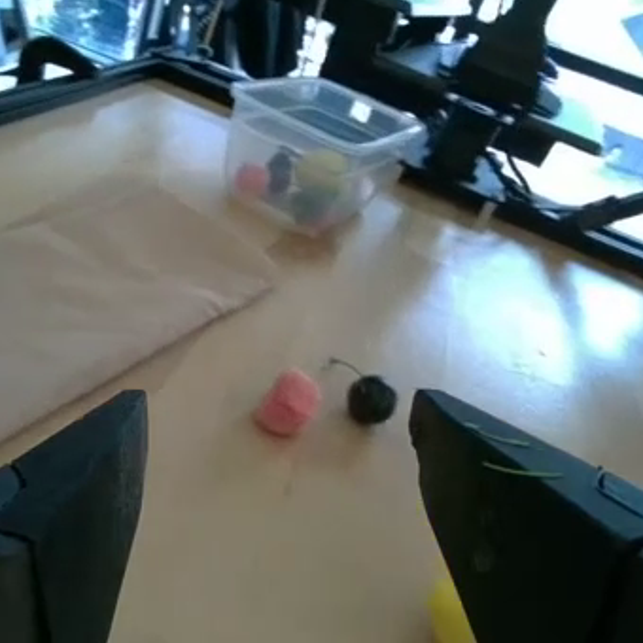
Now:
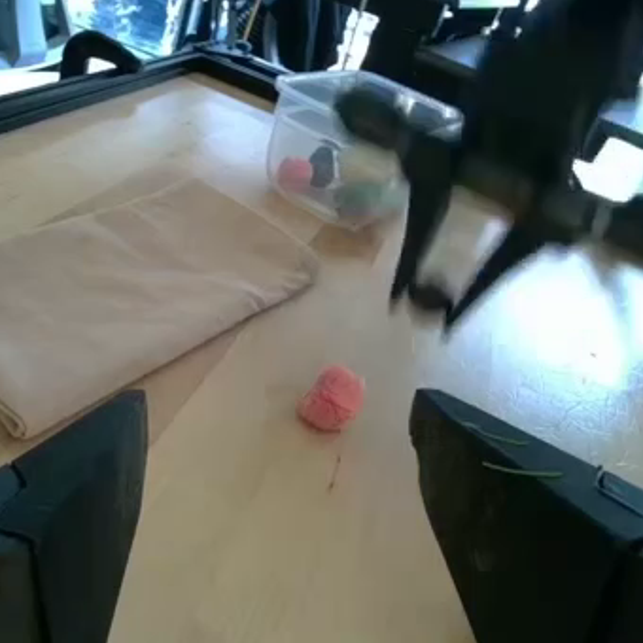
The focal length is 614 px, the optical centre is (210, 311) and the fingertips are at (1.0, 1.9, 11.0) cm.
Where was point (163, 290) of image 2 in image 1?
[120, 298]
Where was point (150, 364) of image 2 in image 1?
[106, 373]
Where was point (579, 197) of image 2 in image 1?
[528, 200]
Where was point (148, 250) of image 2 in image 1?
[105, 259]
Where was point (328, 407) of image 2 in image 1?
[284, 412]
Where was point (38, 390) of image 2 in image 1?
out of view
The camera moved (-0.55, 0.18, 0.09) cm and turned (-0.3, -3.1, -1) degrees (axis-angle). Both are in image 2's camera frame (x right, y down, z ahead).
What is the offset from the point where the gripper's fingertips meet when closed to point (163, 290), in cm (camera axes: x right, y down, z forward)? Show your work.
In image 1: (120, 298)
Lens distortion: small
Without the rotation = (120, 298) rotated by (0.3, 3.1, 1) degrees = (154, 294)
Parallax in x = 154 - 163 = -9 px, too small to triangulate
Depth by eye ≈ 33.6 cm
Right of the camera = (x - centre x) * depth / focal length = (163 - 210) * 33.6 / 614 = -2.6 cm
Down from the camera = (y - centre y) * depth / focal length = (290 - 311) * 33.6 / 614 = -1.1 cm
From the fingertips = (right, down, depth) - fingertips = (-2.6, -1.1, 33.6) - (1.0, 1.9, 11.0) = (-3.6, -3.0, 22.6) cm
Between the fingers? no
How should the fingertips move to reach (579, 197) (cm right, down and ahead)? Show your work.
In image 1: (528, 200)
Lens distortion: small, but the parallax is too slight for a reliable depth
Depth by eye ≈ 28.2 cm
Right of the camera ≈ 17.2 cm
Down from the camera ≈ -5.3 cm
From the fingertips = (right, down, depth) - fingertips = (17.2, -5.3, 28.2) - (1.0, 1.9, 11.0) = (16.2, -7.2, 17.2) cm
Between the fingers? no
